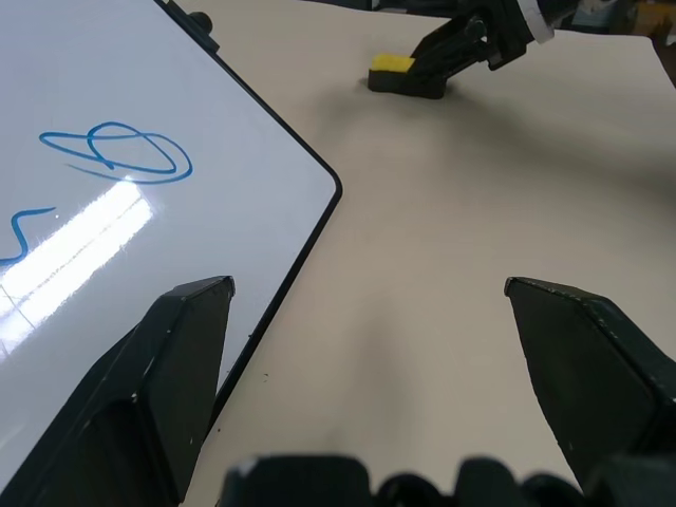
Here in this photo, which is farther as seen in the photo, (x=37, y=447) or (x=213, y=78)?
(x=213, y=78)

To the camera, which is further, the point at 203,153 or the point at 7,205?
the point at 203,153

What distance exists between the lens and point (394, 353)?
0.19m

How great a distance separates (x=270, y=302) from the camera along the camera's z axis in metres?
0.18

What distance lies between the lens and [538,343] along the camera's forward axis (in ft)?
0.29

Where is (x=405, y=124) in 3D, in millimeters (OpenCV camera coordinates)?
(55, -106, 330)

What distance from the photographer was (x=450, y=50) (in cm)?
30.6

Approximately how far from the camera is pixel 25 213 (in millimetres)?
133

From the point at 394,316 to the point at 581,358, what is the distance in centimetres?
13.2

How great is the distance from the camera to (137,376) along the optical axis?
0.06 metres

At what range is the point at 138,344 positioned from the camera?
0.07 meters

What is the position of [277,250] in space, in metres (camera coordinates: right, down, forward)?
(-0.028, -0.003, 0.195)

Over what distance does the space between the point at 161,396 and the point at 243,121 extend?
0.593 ft

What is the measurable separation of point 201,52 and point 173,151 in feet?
0.23

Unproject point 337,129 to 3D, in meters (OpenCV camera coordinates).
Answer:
(0.001, -0.100, 0.323)

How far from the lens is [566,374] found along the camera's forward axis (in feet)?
0.25

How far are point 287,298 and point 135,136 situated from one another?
10.1 cm

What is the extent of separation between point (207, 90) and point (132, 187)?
2.97 inches

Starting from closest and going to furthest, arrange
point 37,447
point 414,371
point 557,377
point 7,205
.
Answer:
point 37,447
point 557,377
point 7,205
point 414,371

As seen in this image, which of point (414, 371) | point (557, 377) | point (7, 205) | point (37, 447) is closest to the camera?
point (37, 447)

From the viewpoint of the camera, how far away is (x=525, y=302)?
0.10 m

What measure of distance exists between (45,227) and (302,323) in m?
0.11
